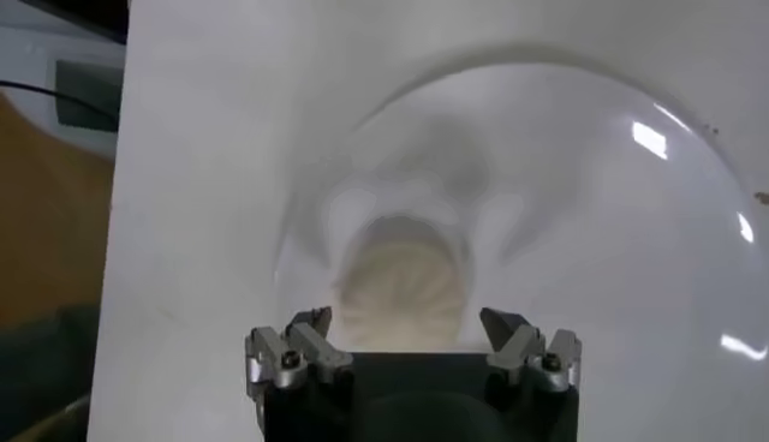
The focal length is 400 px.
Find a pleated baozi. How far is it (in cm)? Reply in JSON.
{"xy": [397, 282], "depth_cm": 25.5}
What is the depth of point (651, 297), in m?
0.268
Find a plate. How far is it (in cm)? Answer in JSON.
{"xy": [625, 242], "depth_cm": 26.5}
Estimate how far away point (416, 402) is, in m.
0.133
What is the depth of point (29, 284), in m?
1.009
